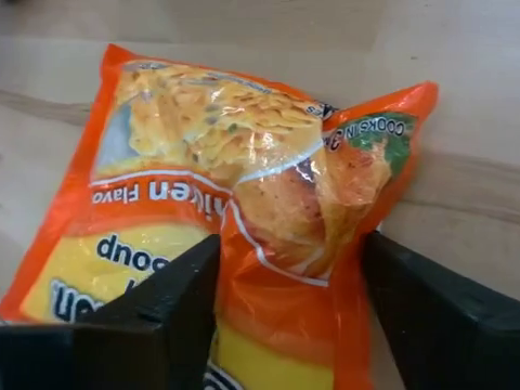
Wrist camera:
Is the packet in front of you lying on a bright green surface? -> No, the surface under the packet is pale beige, not bright green.
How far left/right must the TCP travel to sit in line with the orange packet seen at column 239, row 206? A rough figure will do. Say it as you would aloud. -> Left: nineteen millimetres.
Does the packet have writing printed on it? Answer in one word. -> Yes
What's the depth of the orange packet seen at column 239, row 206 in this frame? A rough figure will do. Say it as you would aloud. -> Ninety-four millimetres.
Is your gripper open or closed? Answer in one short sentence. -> My gripper is open, with its two dark fingers apart.
